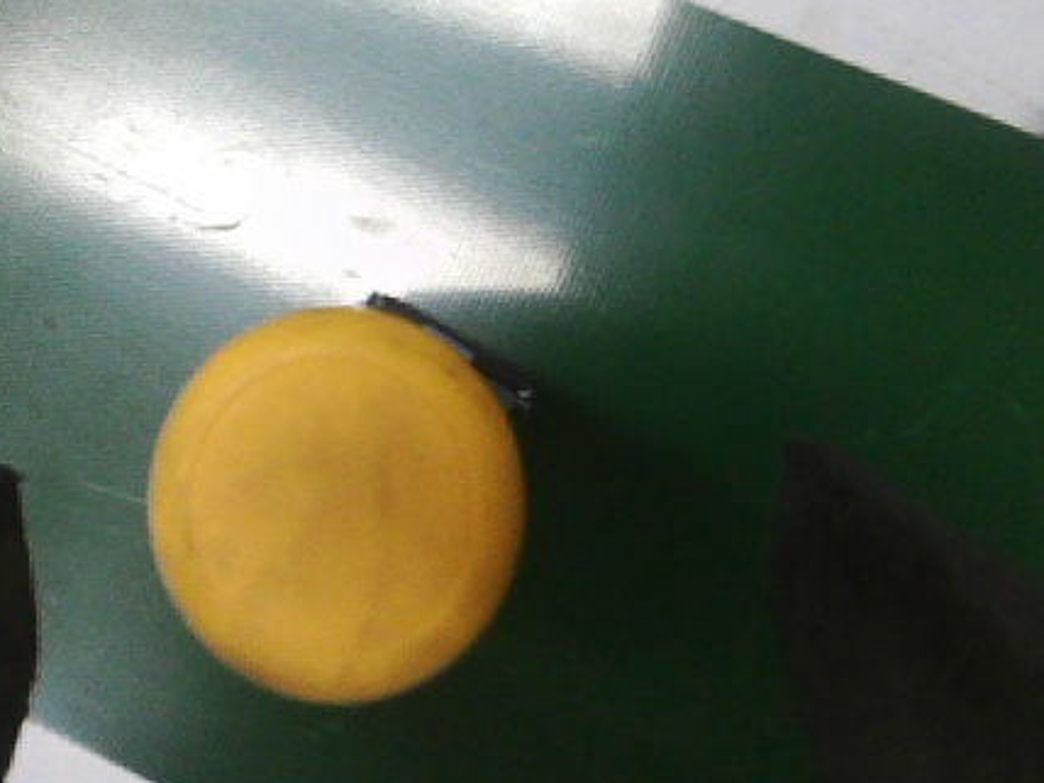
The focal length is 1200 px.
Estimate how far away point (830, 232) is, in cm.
18.9
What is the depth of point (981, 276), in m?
0.186
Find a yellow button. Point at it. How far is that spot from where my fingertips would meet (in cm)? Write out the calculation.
Where the fingertips would meet: at (422, 550), depth ≈ 11.7 cm
Yellow button: at (337, 486), depth ≈ 12.1 cm
Ahead = object depth - fingertip depth = 12.1 - 11.7 = 0.4 cm
Right of the fingertips ≈ -0.8 cm
Down from the fingertips ≈ -0.5 cm
Distance = √(ahead² + right² + down²) = √(0.4² + (-0.8)² + (-0.5)²) = 1.0 cm
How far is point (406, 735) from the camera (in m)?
0.187
